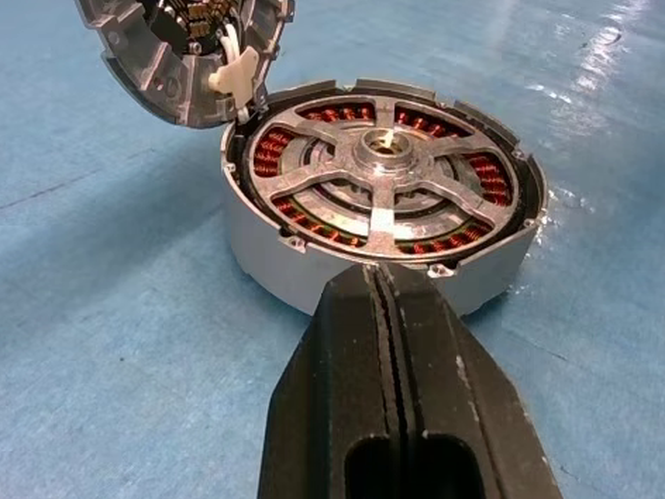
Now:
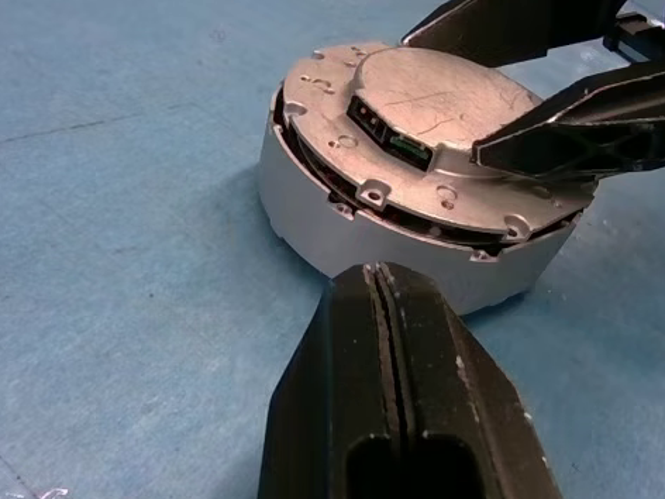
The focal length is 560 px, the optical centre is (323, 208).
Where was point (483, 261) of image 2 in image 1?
[442, 275]
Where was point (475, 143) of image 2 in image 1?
moved
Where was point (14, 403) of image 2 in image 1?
out of view
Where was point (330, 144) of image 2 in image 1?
moved
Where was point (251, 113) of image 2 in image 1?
[210, 150]
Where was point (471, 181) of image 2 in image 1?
moved
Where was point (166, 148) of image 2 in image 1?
[128, 201]
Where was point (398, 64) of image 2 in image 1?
moved
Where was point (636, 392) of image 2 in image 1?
[623, 379]
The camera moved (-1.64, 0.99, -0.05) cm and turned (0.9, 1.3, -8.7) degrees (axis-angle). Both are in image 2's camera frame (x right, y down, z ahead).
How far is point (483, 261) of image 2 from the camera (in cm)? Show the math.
Match in image 1: (442, 275)
Lens distortion: small
Without the rotation = (442, 275) rotated by (-0.9, -1.3, 8.7) degrees = (417, 300)
Disparity in x = 417 - 483 = -66 px
Pixels from centre = 417 - 323 = 94 px
Depth = (focal length × move right - pixels from centre × move ahead) / disparity = (560 × (-1.64) - 94 × (-0.05)) / (-66) = (-918.4 - (-4.7)) / (-66) = -913.7 / (-66) = 13.8 cm
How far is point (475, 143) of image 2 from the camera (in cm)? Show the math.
Match in image 1: it moved, so can't triangulate
Depth by eye ≈ 13.3 cm
